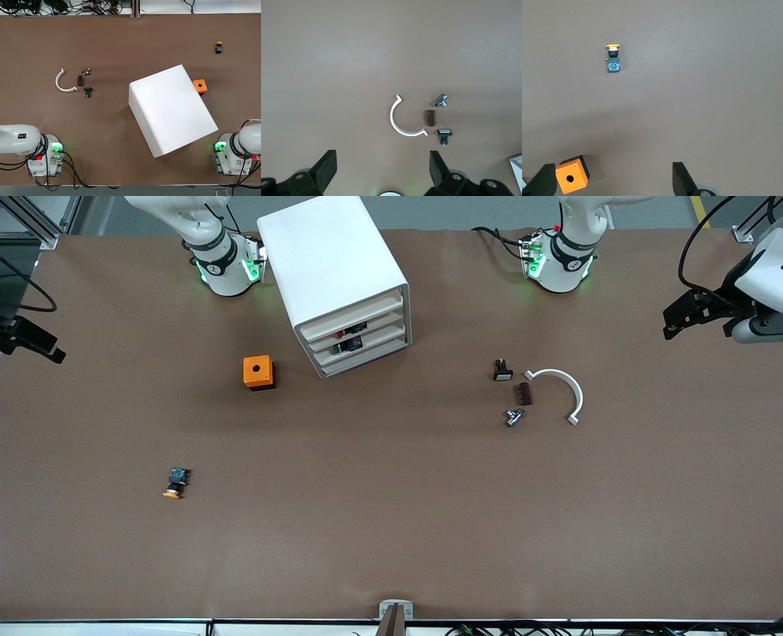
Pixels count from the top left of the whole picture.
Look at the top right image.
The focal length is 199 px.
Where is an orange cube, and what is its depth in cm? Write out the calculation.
Position in the image: (572, 175)
Endpoints: (567, 162), (577, 190)
Size in pixels = √((577 − 567)² + (190 − 162)²) = 30 px
True size ≈ 8.5 cm
Distance from the camera = focal length × true size ÷ size in pixels = 199 × 8.5 ÷ 30 = 56.4 cm
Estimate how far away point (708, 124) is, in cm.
61.0
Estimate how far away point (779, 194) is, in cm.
62.3
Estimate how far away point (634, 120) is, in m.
0.615
